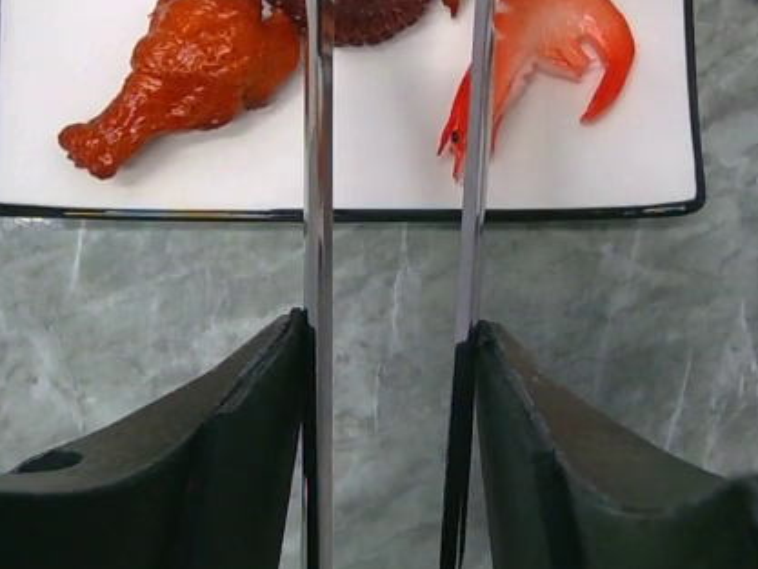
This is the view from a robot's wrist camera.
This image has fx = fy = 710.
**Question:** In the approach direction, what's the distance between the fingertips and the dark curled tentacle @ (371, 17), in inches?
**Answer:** 4.3

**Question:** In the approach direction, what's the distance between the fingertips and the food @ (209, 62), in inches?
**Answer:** 3.2

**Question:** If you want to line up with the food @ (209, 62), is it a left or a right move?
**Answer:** left

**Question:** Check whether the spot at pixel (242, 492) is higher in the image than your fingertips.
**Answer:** no

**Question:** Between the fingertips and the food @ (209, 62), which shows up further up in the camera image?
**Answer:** the food @ (209, 62)

